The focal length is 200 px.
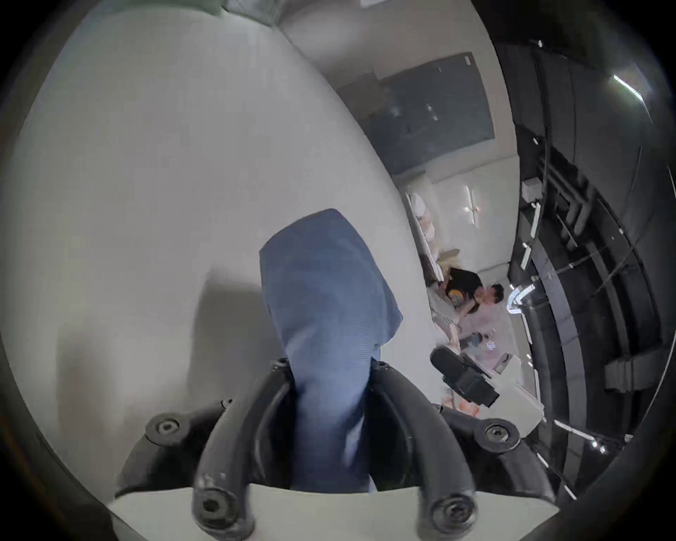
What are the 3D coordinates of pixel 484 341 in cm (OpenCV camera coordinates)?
(524.1, 254.7, 563.7)

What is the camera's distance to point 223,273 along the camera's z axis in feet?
0.435

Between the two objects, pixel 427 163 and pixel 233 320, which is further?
pixel 427 163

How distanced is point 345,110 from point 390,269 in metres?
0.950

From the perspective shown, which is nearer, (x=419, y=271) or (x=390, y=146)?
(x=419, y=271)

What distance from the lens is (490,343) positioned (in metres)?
5.415

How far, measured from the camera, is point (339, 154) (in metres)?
0.462

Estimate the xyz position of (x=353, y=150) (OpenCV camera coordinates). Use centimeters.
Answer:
(5.2, -41.3, 61.1)

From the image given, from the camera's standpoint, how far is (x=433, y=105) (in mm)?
1910

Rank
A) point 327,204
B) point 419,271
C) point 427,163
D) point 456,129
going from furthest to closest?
point 427,163 → point 456,129 → point 419,271 → point 327,204

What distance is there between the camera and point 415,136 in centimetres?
235.7

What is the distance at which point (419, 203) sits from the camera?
2.841m

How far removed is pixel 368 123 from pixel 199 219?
296.9cm

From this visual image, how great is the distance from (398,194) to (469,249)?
4025 millimetres

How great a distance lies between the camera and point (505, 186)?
9.009ft

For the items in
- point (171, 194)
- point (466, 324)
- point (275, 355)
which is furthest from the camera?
point (466, 324)

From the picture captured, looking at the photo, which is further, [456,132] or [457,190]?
[457,190]

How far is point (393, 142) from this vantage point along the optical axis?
98.07 inches

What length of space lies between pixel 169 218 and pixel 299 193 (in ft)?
0.575

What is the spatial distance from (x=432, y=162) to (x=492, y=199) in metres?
1.629

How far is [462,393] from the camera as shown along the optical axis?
0.211 m

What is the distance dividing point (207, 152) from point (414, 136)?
3137mm

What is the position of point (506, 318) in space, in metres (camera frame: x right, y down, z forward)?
(5.500, 1.585, 4.894)
